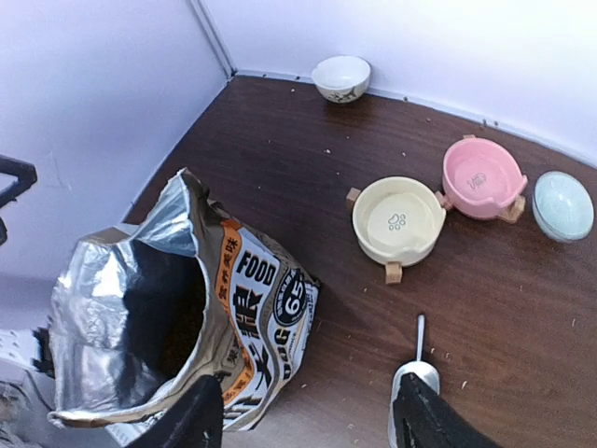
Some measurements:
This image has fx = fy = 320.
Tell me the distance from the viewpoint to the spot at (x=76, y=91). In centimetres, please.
47.1
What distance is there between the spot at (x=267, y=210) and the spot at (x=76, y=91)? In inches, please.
17.9
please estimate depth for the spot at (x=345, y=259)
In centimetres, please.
47.1
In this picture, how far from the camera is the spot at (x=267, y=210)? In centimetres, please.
54.5
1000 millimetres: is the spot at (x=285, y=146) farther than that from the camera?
no
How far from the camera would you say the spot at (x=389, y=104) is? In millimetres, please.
599
